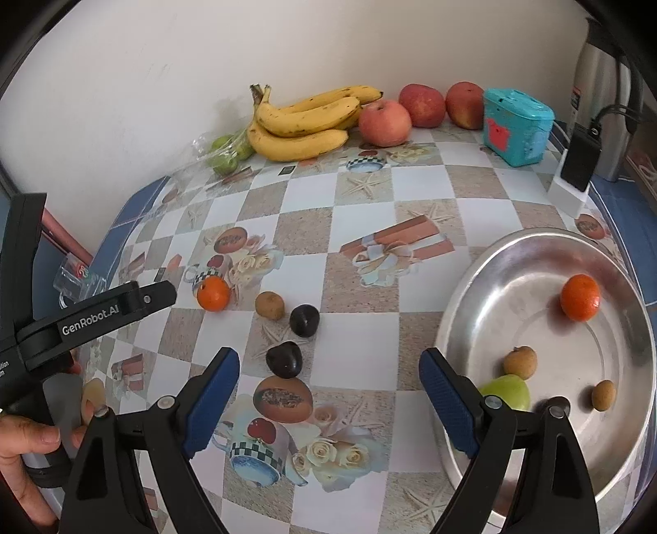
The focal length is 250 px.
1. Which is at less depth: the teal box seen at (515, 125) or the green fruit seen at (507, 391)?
The green fruit.
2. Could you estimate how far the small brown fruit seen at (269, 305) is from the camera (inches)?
Around 8.3 inches.
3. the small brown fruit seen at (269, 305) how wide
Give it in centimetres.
Around 2.7 centimetres.
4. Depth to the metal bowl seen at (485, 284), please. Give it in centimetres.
Around 16.5 centimetres.
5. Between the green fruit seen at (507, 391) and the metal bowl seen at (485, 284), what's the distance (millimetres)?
Around 83 millimetres.
